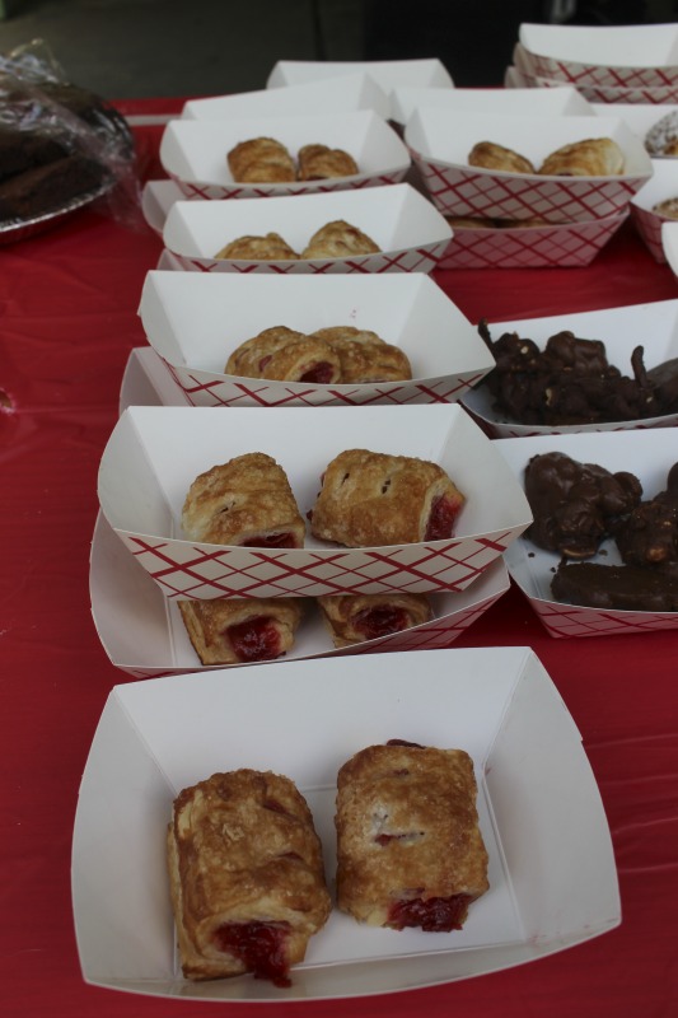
How wide is the chocolate cluster candy at x=576, y=503, so I know how far to open the claw (inches)? Roughly is fine.

about 2 in

will need to grip the glazed pastry at x=246, y=876, how wide is it
Give it in inches. Roughly is fine.

about 2 in

Okay, and how long is the red and white checkered tray at x=304, y=453 (inches)? Roughly is fine.

about 7 in

